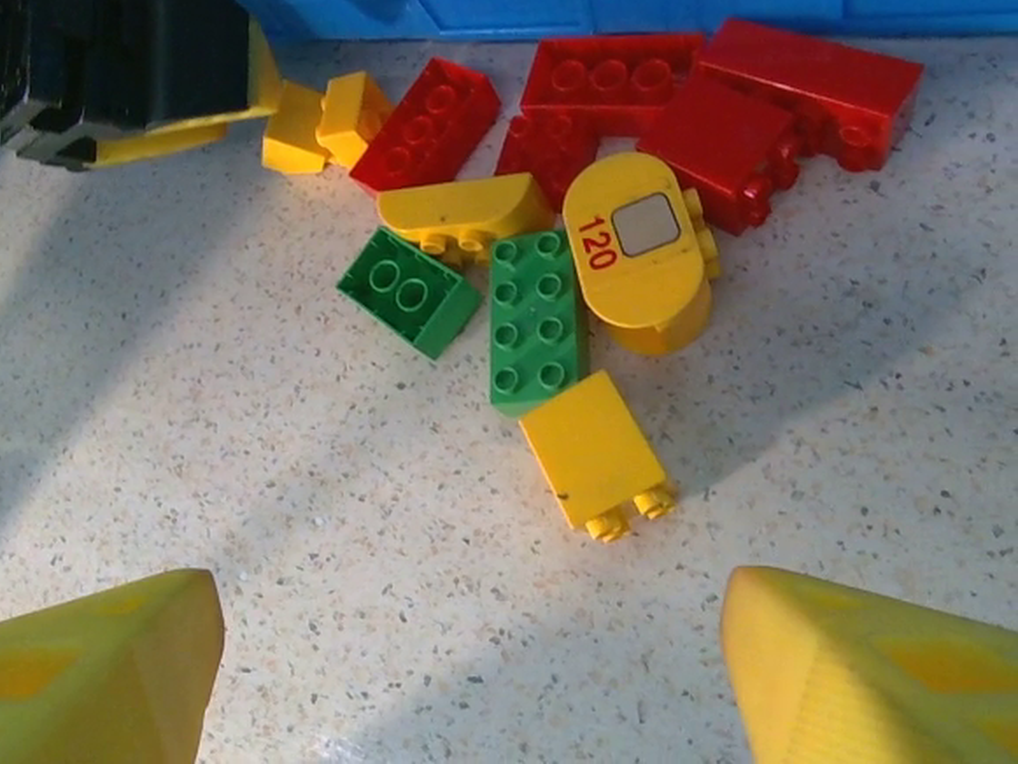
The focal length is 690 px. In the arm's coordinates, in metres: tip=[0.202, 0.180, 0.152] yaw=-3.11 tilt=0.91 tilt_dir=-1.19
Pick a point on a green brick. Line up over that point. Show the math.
Green brick: pixel (424, 300)
Spot straight below the gripper: (651, 612)
Error right in the image ≈ -0.067 m
Error up in the image ≈ 0.110 m
Image right, in the arm's axes = (cos(yaw), sin(yaw)) = (cos(-3.11), sin(-3.11)) = (-1.000, -0.032)
Image up, in the arm's axes = (-sin(yaw), cos(yaw)) = (0.032, -1.000)
Move = error right * image right + error up * image up = -0.067 * (-1.000, -0.032) + 0.110 * (0.032, -1.000) = (0.071, -0.108) m
Goal = tip + move = (0.202, 0.180) + (0.071, -0.108) = (0.273, 0.072) m
Length of the move = sqrt(0.071^2 + (-0.108)^2) = 0.129 m
Lined up before the move (within 0.02 m)? 0.129 >= 0.02, so no
